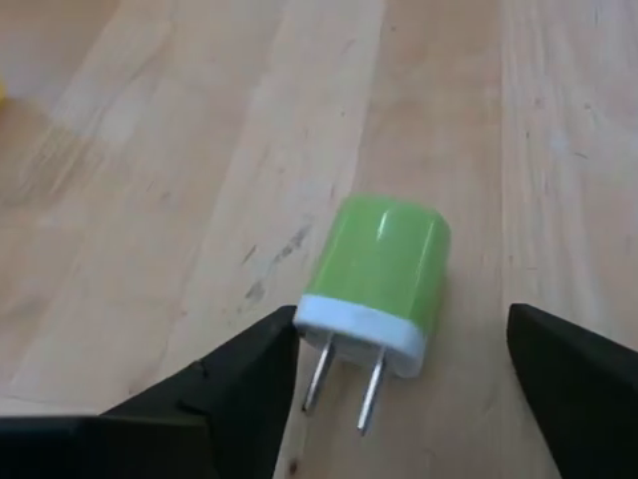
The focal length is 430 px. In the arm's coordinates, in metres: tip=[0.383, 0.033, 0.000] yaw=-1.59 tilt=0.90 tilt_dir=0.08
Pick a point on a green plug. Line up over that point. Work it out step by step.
Green plug: at (375, 278)
Going straight down, the gripper lands at: (402, 319)
Error right in the picture ≈ -0.004 m
Error up in the picture ≈ -0.001 m
Picture right, in the arm's axes = (cos(yaw), sin(yaw)) = (cos(-1.59), sin(-1.59)) = (-0.019, -1.000)
Picture up, in the arm's axes = (-sin(yaw), cos(yaw)) = (1.000, -0.019)
Move = error right × picture right + error up × picture up = -0.004 × (-0.019, -1.000) + (-0.001) × (1.000, -0.019) = (-0.001, 0.004) m
New position = tip + move = (0.383, 0.033) + (-0.001, 0.004) = (0.382, 0.037) m
Distance to move = √((-0.001)² + 0.004²) = 0.004 m
Lined up already (within 0.02 m)? 0.004 < 0.02, so yes
